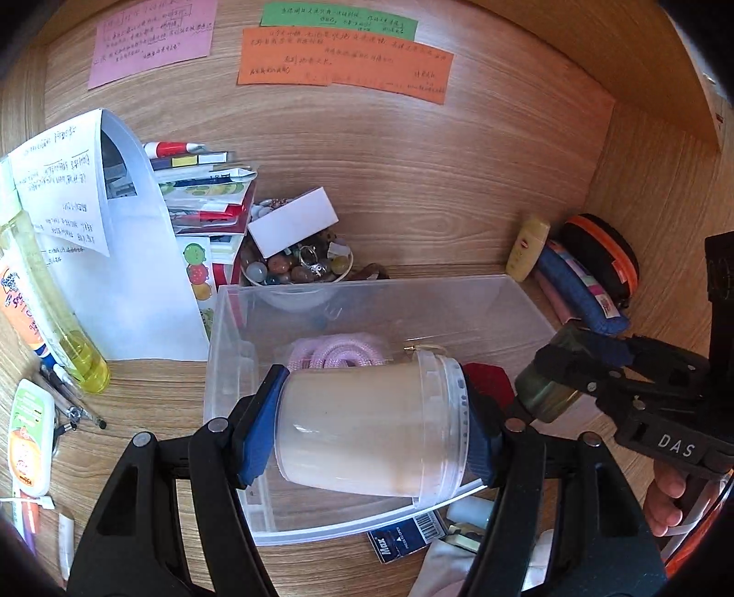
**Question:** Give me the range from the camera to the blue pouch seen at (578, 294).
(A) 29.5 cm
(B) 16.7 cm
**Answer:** (A)

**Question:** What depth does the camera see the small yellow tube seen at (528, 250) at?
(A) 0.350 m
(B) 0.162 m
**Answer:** (A)

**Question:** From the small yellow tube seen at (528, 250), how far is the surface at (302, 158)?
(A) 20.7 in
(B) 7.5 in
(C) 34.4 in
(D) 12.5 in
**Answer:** (D)

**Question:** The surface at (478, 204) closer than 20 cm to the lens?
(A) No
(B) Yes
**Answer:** (A)

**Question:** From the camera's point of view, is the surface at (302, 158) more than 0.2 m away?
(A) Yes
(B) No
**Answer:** (A)

